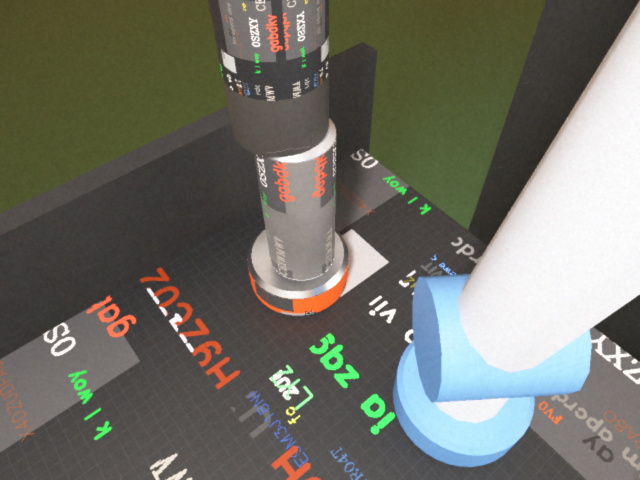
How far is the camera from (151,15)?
7.163ft

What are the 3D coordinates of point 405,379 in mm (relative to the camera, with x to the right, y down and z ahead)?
(59, 97, 352)

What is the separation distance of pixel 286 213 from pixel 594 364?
0.268 metres

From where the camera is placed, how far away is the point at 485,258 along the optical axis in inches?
8.75

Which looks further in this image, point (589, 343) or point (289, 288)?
point (289, 288)

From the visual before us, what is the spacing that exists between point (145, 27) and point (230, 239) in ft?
6.496

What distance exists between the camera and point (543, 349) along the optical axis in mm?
226

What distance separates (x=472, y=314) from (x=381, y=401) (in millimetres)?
161

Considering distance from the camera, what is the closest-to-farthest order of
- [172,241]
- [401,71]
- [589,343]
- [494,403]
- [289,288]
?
[589,343] < [494,403] < [289,288] < [172,241] < [401,71]

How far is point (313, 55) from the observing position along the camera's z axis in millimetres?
255

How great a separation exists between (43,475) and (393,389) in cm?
25.2

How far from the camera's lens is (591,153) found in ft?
0.445

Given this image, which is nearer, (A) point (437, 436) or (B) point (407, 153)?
(A) point (437, 436)

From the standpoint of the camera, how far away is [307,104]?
27.5cm

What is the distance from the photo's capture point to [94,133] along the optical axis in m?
1.702

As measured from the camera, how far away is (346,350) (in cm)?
40.4

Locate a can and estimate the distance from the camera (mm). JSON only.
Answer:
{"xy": [300, 208], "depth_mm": 333}

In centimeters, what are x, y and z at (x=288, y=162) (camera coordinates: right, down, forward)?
(-1.9, -4.6, 30.1)
